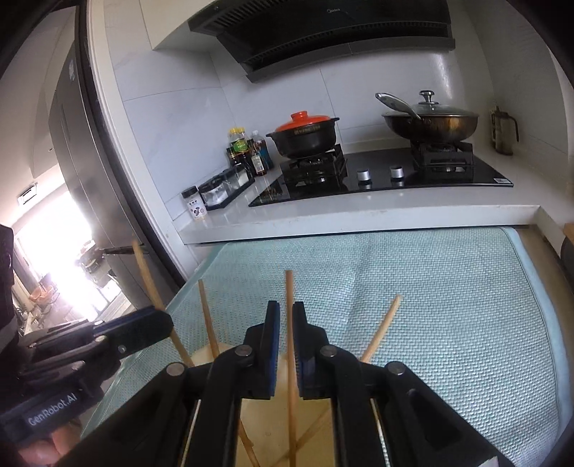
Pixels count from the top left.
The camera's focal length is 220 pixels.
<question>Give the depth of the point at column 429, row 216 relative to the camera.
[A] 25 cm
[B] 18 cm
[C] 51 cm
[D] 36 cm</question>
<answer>[D]</answer>
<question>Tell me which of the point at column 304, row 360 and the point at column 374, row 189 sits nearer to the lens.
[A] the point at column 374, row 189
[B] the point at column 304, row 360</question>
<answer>[B]</answer>
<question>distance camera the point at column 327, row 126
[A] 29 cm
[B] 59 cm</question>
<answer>[B]</answer>
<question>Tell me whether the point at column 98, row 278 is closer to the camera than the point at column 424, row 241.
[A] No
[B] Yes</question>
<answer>[A]</answer>
